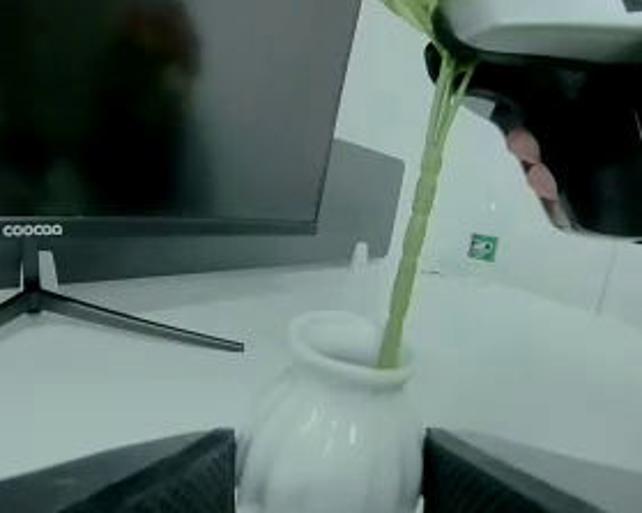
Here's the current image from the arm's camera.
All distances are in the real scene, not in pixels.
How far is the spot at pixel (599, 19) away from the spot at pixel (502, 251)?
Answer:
~83.9 centimeters
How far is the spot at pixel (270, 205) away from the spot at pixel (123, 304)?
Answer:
~19.9 centimeters
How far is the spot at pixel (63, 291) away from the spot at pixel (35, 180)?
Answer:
~18.0 centimeters
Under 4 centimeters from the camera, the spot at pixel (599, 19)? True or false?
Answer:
false
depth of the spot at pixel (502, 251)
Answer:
~81.9 centimeters
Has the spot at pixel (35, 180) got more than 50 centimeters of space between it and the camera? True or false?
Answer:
false
